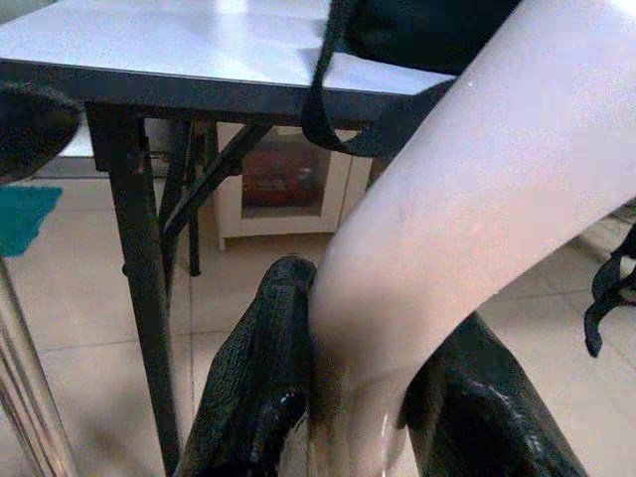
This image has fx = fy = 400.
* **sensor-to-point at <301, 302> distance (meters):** 0.070
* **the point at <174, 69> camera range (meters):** 0.213
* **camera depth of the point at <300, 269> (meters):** 0.079
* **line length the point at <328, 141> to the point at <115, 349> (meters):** 0.771
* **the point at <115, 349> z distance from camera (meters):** 0.807
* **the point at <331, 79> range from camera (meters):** 0.235
